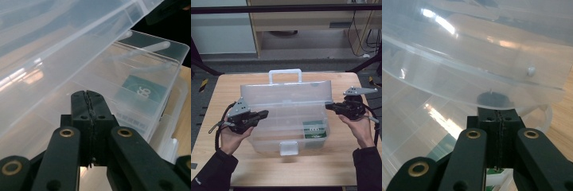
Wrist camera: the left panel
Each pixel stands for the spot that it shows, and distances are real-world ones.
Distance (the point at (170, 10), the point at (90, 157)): 25 cm.
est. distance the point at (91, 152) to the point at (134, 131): 2 cm.
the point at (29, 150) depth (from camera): 28 cm.
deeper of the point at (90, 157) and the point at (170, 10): The point at (170, 10).
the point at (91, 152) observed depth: 8 cm.
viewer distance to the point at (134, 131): 8 cm.
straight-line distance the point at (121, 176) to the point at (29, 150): 25 cm.
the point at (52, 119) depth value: 33 cm.
